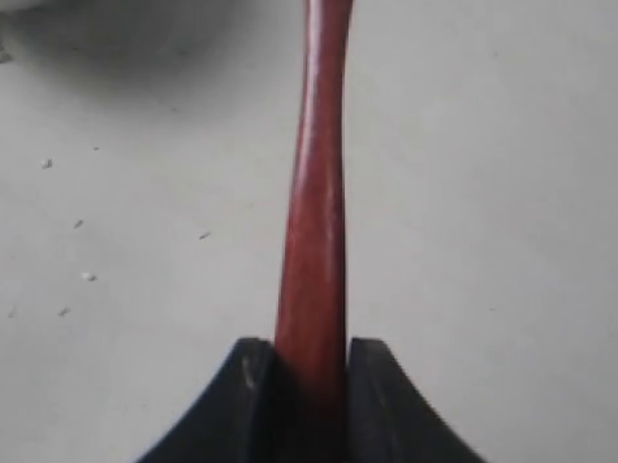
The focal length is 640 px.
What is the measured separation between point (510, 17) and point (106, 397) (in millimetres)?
296

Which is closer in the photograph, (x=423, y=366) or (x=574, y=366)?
(x=423, y=366)

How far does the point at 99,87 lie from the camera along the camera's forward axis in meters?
0.302

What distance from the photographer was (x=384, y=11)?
1.134ft

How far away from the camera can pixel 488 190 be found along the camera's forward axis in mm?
356

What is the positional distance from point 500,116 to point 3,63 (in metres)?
0.256

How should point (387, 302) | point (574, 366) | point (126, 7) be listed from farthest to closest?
point (574, 366) → point (387, 302) → point (126, 7)

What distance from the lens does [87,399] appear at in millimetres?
291

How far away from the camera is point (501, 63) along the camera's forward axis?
364mm

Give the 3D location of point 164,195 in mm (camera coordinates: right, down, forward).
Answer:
(-69, -17, 307)

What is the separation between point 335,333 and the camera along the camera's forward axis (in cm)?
10.7

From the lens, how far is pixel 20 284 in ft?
0.940

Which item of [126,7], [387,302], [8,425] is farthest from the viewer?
[387,302]

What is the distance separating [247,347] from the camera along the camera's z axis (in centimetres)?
11.1

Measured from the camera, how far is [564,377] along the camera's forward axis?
0.364 meters

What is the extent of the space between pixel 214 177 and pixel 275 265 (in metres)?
0.053

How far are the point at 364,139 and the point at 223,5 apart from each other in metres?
0.099

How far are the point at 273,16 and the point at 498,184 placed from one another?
0.153 meters

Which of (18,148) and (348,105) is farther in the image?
(348,105)

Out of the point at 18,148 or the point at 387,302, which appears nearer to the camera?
the point at 18,148

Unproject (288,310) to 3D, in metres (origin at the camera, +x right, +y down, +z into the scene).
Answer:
(-0.003, 0.013, 0.108)

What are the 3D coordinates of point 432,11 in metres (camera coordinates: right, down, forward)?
(0.069, -0.122, 0.353)

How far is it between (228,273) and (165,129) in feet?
0.249
